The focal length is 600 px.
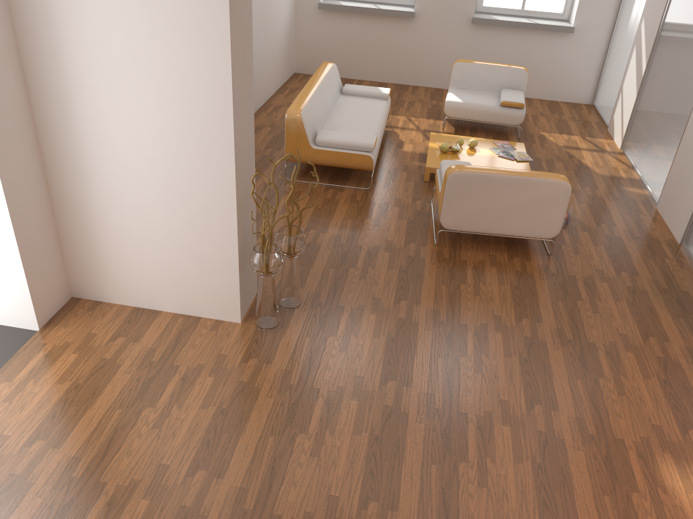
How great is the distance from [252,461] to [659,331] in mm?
2759

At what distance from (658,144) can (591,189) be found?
767 millimetres

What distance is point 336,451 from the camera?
2.92 metres

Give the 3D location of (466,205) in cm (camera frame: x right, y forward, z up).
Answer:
(89, 446, 40)

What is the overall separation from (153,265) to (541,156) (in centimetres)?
455

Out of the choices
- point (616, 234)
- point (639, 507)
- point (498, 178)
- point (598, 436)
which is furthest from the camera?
point (616, 234)

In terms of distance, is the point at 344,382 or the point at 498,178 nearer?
the point at 344,382

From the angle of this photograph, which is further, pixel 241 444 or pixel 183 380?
pixel 183 380

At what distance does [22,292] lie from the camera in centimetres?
341

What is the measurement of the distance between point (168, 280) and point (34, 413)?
103 cm

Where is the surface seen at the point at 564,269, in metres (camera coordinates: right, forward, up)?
(1.64, 4.51, -0.08)

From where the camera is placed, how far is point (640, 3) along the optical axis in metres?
6.95

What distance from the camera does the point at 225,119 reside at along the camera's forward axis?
3.05 metres

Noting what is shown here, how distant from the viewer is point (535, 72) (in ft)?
27.3

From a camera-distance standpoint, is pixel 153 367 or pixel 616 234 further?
pixel 616 234

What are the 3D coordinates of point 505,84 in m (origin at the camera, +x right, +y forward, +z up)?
(1.92, 7.23, 2.12)

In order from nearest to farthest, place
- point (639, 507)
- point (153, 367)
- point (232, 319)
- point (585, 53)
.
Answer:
point (639, 507) < point (153, 367) < point (232, 319) < point (585, 53)

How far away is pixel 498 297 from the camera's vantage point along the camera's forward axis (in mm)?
4138

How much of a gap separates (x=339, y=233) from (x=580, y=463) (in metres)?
2.51

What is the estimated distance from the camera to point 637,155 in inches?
249

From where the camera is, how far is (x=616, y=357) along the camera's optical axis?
366 centimetres

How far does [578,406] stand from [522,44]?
6245 mm

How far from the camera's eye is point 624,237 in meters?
5.02
